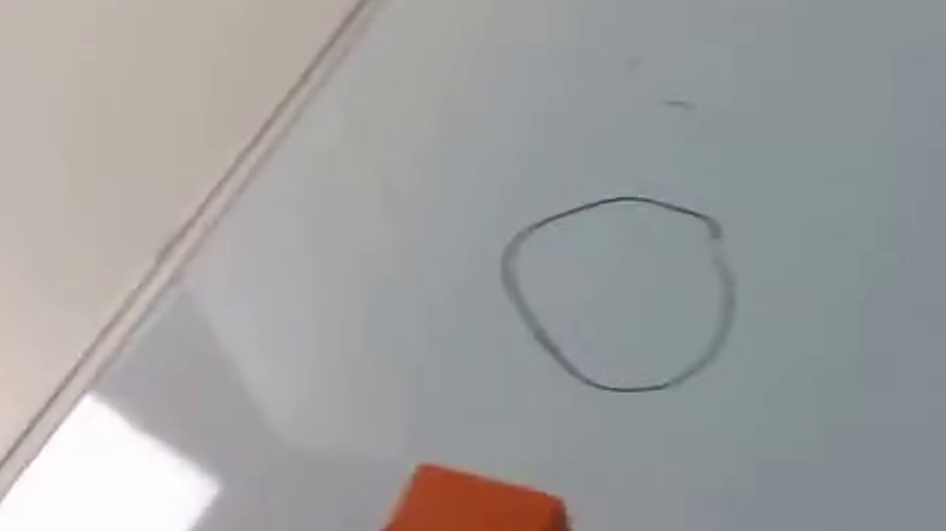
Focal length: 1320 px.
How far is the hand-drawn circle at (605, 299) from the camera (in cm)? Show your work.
Physical span ≈ 8.6 cm
Edge pixels: (521, 318), (731, 273)
Span in pixels = √((731 − 521)² + (318 − 273)²) = 215 px
Depth = focal length × physical span ÷ span in pixels = 1320 × 8.6 ÷ 215 = 52.8 cm
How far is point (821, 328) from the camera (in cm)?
50.5
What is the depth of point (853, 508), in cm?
45.5
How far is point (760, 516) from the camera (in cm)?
45.7
